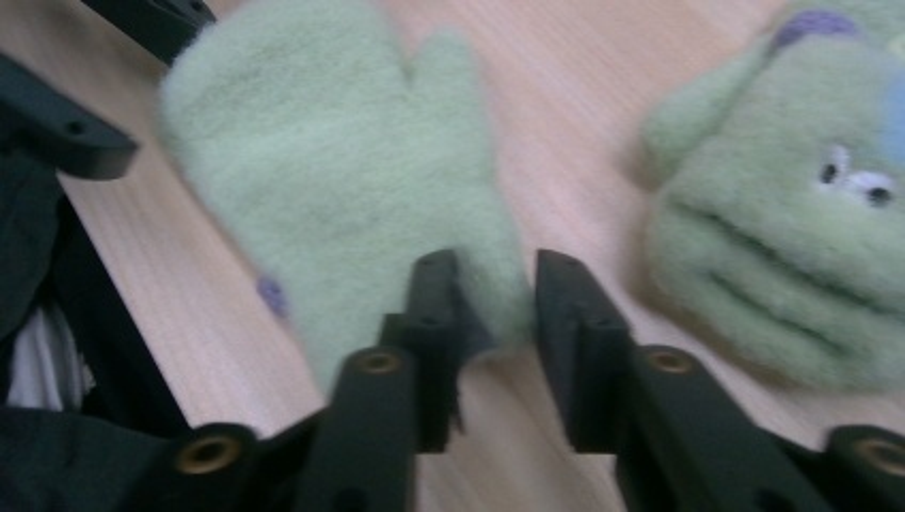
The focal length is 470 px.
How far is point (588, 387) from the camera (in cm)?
7.1
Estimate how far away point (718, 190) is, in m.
0.099
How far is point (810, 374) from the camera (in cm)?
10.3
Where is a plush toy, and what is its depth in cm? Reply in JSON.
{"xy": [773, 139], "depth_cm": 9.8}
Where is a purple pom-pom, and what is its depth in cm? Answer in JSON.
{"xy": [816, 22], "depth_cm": 11.0}
